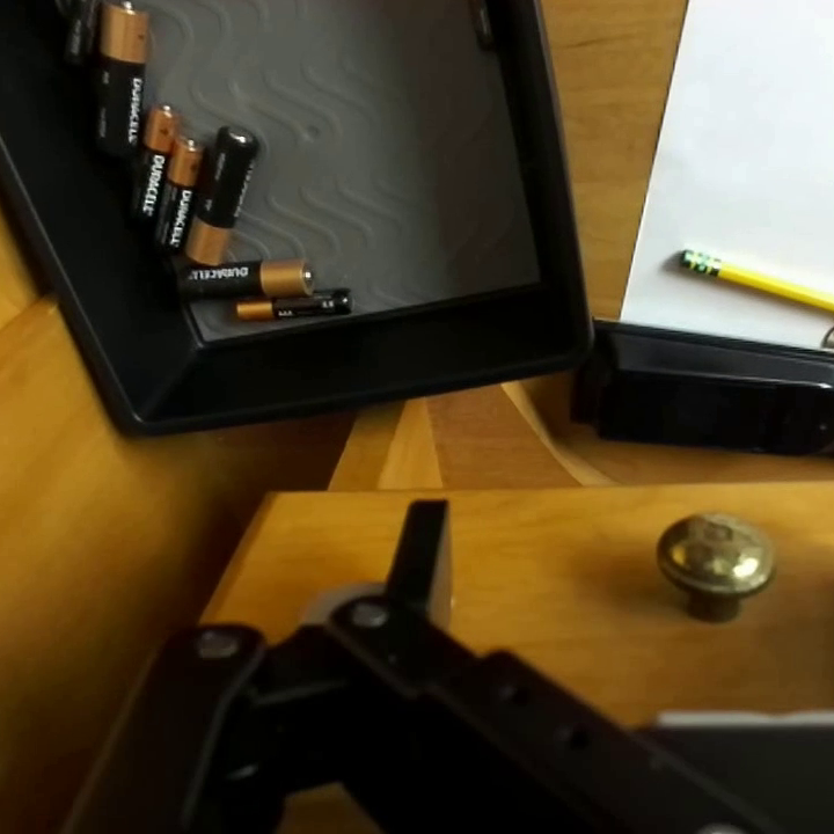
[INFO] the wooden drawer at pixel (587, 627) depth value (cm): 16
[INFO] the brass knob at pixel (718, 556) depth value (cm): 15
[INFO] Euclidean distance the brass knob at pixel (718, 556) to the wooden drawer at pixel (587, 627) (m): 0.03
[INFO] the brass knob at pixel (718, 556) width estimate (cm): 2
